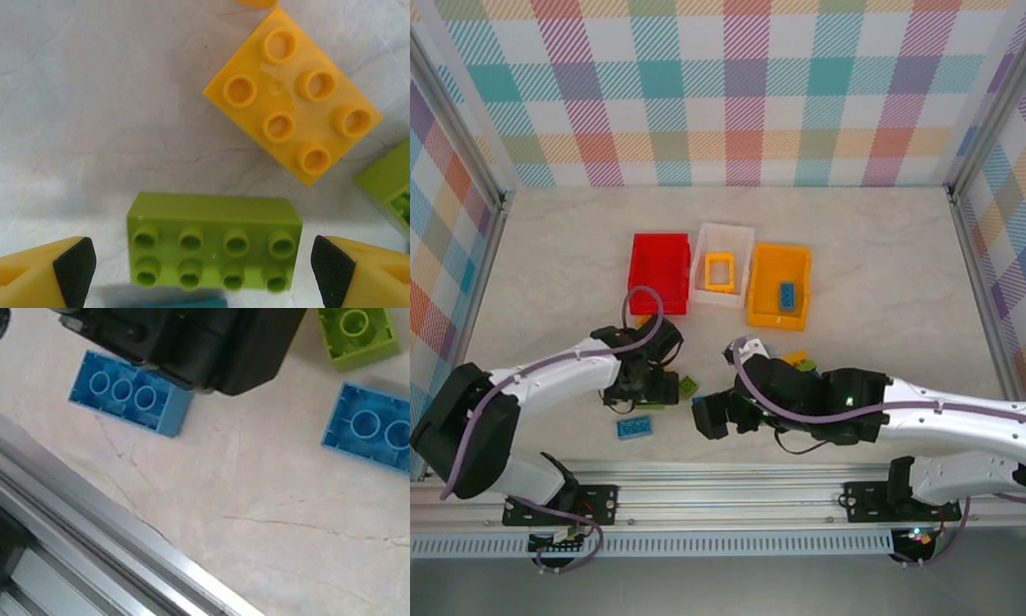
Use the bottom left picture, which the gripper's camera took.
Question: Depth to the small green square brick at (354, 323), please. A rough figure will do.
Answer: 28 cm.

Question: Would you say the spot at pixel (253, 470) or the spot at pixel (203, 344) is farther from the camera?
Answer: The spot at pixel (253, 470).

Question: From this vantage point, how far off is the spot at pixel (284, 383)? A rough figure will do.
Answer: 30 cm.

